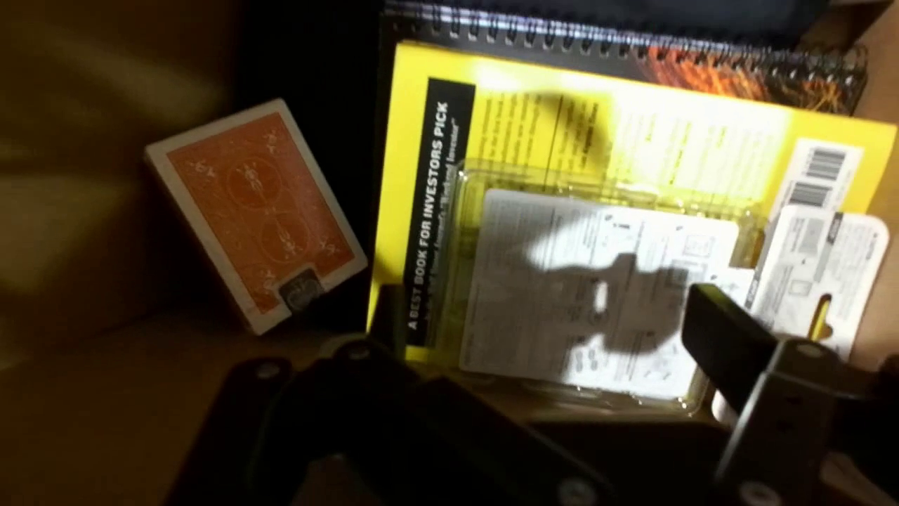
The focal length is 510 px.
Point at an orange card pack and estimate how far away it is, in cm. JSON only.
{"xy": [264, 211], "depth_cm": 25.1}
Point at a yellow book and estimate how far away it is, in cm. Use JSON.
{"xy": [526, 133], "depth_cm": 22.6}
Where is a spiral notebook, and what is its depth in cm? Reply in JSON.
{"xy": [744, 69], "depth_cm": 22.8}
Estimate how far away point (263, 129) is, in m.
0.253
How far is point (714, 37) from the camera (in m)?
0.233
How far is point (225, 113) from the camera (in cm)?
27.8
